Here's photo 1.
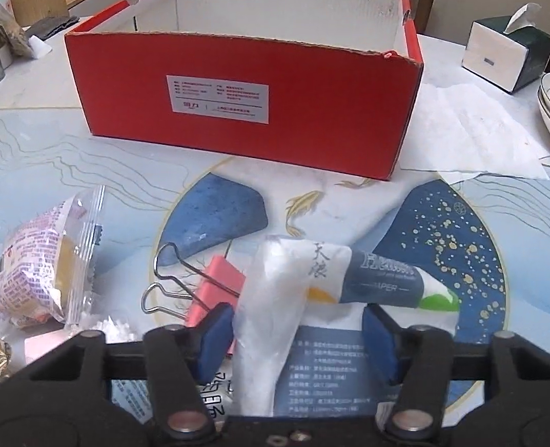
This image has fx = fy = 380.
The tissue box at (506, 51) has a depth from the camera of three hundred eighty-five millimetres.
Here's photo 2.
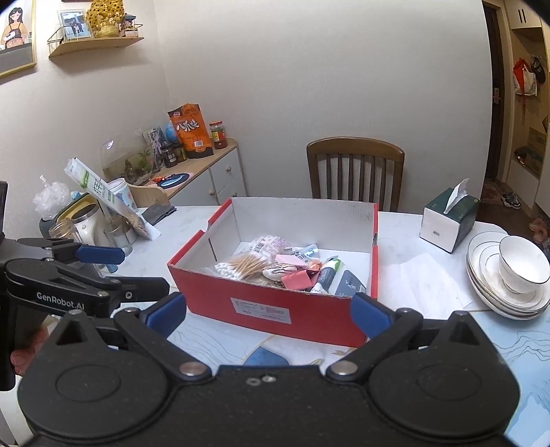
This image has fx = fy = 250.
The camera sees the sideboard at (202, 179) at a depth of nine hundred seventy-five millimetres.
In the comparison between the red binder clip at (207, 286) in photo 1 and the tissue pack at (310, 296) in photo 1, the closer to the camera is the tissue pack.
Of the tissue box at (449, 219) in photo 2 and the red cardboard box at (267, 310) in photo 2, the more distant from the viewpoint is the tissue box.
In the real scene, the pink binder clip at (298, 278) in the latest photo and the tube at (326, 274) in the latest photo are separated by forty-two millimetres, point to point.
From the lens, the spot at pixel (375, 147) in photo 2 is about nine hundred ninety-nine millimetres away.
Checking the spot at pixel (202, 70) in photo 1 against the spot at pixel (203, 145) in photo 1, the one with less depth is the spot at pixel (202, 70) in photo 1.
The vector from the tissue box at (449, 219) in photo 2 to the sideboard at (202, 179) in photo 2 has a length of eight hundred fifty-seven millimetres.
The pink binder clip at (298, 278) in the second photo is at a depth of three hundred forty-nine millimetres.
